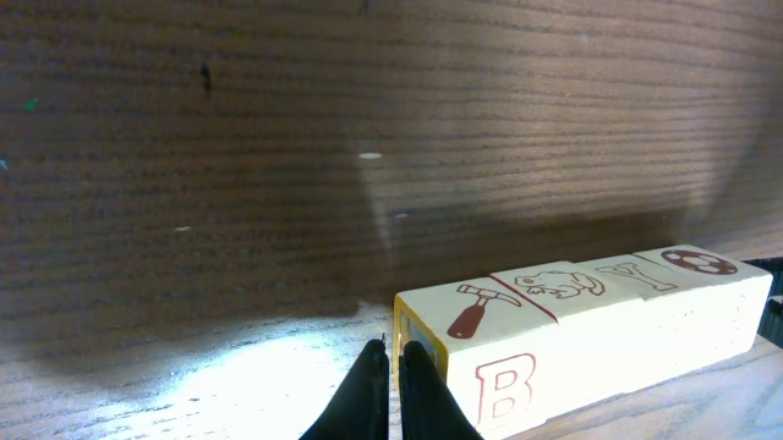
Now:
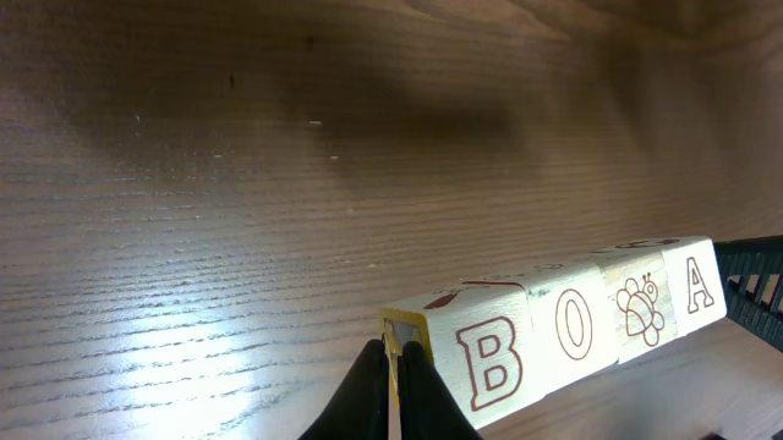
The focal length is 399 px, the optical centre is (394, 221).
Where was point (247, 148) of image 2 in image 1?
[241, 210]
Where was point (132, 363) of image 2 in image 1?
out of view
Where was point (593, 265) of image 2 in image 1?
moved
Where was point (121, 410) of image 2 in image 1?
out of view
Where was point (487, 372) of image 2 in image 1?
moved
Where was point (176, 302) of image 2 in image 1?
out of view
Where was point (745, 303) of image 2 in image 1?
moved
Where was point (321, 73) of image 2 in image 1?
[383, 62]
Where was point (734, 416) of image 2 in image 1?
out of view
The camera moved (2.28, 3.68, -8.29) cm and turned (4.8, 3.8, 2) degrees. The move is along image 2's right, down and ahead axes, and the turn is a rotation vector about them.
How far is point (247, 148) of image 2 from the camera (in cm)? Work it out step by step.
Same point in image 1: (241, 210)
Lens distortion: small
Corrected for the turn = (241, 210) rotated by (-4.8, -3.8, -2) degrees = (210, 250)
Shift in y = 250 - 148 = 102 px
Pixels from centre = 250 - 221 = 29 px
Depth = (focal length * move down - pixels from centre * move ahead) / shift = (399 * 3.68 - 29 * (-8.29)) / 102 = (1468.32 - (-240.41)) / 102 = 1708.73 / 102 = 16.8 cm
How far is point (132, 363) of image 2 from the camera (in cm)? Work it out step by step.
Same point in image 1: out of view, so can't triangulate
Depth ≈ 16.2 cm
